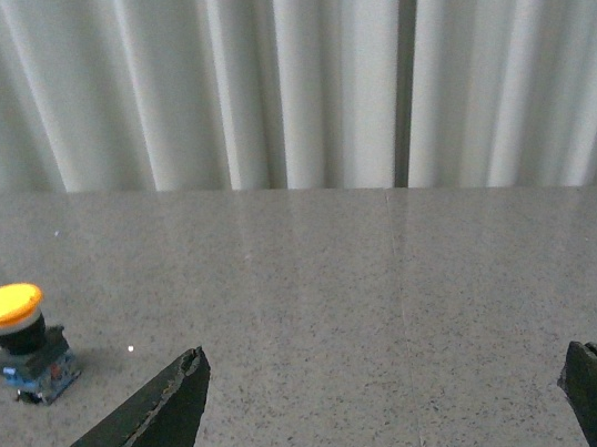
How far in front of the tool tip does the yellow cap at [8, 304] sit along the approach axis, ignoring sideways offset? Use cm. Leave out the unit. 13.7
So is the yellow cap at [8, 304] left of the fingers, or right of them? left
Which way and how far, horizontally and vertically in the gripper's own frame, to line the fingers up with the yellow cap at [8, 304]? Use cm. left 20.5, down 8.4
